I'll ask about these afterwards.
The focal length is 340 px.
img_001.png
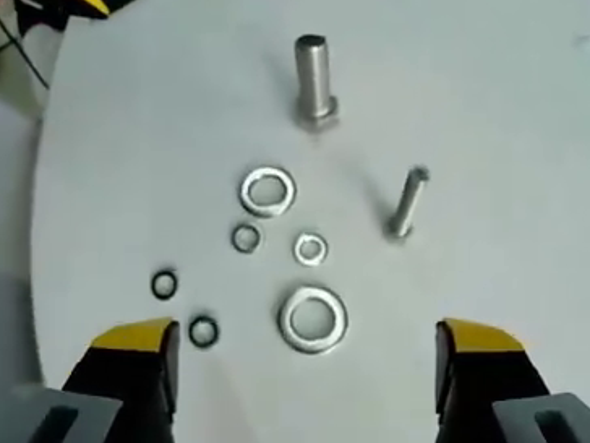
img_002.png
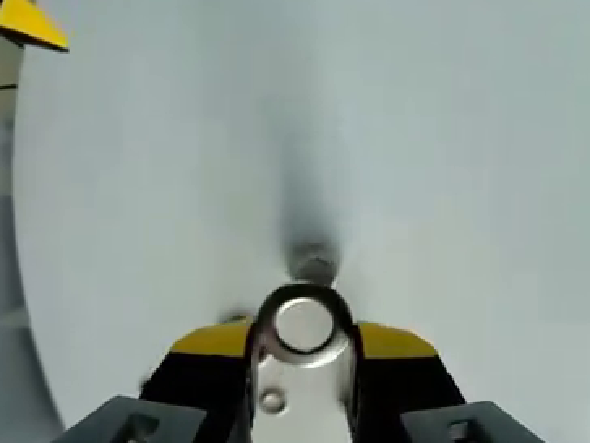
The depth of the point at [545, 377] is 19 cm.
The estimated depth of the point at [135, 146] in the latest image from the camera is 22 cm.
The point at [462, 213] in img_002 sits 20 cm from the camera.
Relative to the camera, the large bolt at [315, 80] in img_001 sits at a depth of 19 cm.
